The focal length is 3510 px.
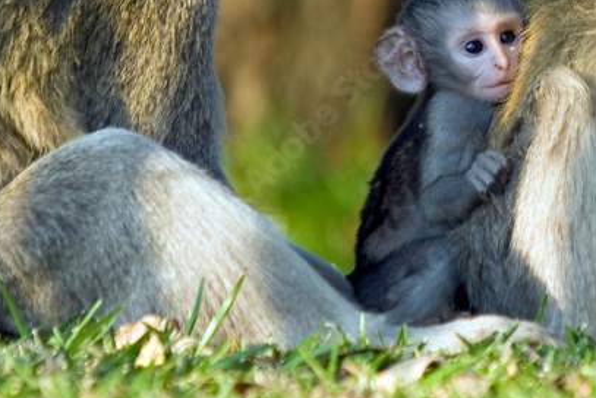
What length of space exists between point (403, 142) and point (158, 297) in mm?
2078

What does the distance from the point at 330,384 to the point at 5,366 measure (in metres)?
0.88

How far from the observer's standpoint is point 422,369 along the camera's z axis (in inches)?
387

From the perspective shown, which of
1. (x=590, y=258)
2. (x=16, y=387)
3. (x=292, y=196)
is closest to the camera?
(x=16, y=387)

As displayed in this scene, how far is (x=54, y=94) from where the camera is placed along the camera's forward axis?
10644 mm

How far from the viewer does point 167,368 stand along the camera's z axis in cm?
946

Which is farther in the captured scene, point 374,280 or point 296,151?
point 296,151

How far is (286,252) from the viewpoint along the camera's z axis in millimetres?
10459

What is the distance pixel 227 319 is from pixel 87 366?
85 cm

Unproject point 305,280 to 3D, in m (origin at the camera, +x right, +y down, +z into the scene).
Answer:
(0.02, 0.24, 10.54)

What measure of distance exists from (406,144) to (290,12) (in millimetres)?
7202

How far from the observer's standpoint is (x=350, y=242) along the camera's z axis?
59.7ft

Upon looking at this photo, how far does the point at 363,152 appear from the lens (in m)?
19.8

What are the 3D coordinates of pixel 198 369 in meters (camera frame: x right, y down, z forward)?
(-0.27, 0.46, 9.57)

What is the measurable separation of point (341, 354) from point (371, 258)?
6.06 ft

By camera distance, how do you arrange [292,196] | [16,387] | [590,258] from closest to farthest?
[16,387] → [590,258] → [292,196]

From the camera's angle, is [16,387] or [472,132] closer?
[16,387]

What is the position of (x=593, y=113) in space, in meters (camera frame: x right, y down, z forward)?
(0.92, -0.27, 10.90)

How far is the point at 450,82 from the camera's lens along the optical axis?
12287mm

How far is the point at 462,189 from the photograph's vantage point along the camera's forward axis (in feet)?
38.3

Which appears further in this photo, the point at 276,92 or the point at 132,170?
the point at 276,92

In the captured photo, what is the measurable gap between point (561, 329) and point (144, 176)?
1.53m

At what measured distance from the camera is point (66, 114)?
35.0 feet
